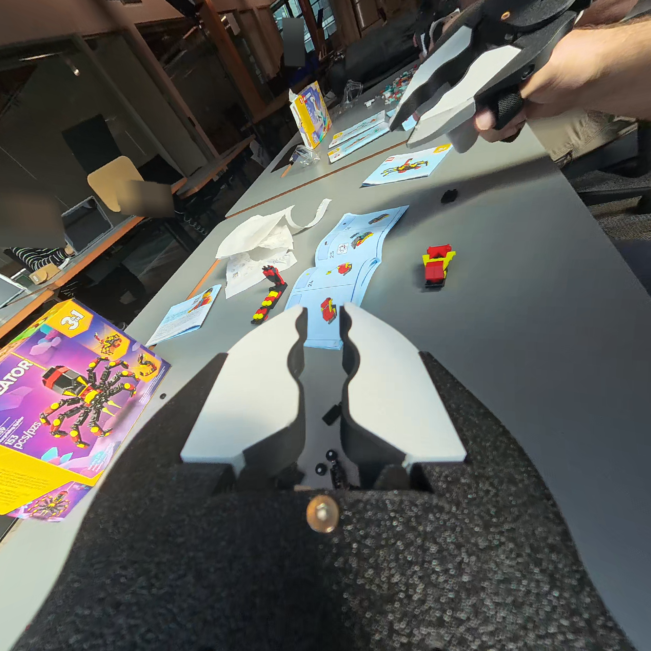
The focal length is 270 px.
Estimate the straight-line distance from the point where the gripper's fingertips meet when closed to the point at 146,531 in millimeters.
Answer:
110

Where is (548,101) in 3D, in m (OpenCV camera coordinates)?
(0.202, -0.203, 0.248)

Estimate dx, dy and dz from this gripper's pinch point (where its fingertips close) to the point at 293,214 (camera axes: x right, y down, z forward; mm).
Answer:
(-69, -233, 452)

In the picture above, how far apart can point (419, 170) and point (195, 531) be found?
21.29 inches

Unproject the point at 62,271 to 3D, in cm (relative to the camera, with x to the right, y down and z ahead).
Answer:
(-148.0, -30.4, 153.7)

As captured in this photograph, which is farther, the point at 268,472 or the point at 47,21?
the point at 47,21

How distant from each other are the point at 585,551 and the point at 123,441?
0.41 m

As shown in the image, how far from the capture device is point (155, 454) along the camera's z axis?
2.45 inches

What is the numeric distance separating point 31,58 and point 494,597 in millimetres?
5567

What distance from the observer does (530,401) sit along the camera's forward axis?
6.71 inches

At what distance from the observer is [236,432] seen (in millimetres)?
67

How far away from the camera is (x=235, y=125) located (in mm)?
3967

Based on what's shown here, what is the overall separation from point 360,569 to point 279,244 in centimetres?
46.8

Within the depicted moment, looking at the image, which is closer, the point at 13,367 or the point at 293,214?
the point at 13,367

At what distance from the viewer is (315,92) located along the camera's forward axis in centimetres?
94.3

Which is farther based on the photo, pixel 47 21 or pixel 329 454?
pixel 47 21

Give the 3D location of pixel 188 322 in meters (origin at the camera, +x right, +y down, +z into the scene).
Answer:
(-0.225, -0.005, 0.450)

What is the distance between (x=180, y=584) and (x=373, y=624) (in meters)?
0.03

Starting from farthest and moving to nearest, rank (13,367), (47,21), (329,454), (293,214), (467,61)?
(47,21) → (293,214) → (13,367) → (467,61) → (329,454)

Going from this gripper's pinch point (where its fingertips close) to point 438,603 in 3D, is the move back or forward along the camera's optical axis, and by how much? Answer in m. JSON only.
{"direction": "back", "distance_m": 0.104}

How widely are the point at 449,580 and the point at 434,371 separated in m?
0.05

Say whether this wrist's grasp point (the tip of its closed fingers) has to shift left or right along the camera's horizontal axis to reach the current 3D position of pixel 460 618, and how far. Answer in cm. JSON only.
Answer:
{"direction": "right", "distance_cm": 1.9}

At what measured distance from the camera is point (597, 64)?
0.23 metres

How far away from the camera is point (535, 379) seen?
0.18 meters

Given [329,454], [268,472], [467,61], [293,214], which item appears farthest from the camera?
[293,214]

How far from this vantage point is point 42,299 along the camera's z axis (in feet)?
4.29

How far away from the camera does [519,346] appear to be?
19.6cm
